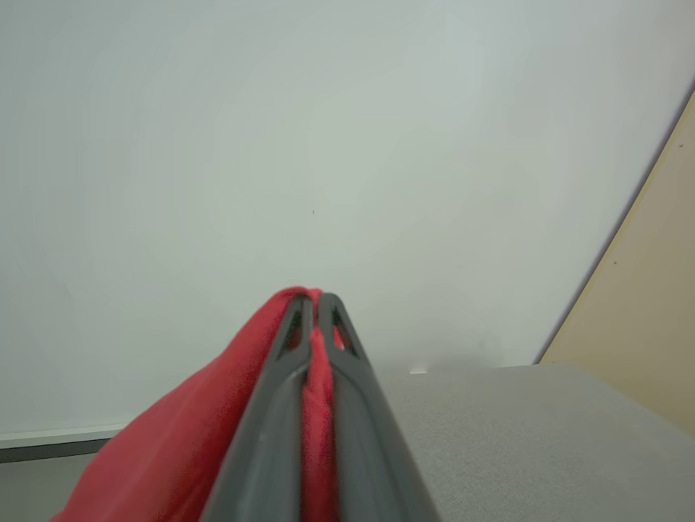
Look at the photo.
Input: Along the camera's depth axis, how much farther is the spot at (444, 313) than the spot at (289, 64)?
Output: About 31.3 centimetres
Input: Along the camera's depth axis, how much farther is the spot at (625, 102) than the spot at (515, 52)?
Output: About 15.6 centimetres
Input: What's the range from the camera to the spot at (202, 233)?
Output: About 62.9 centimetres
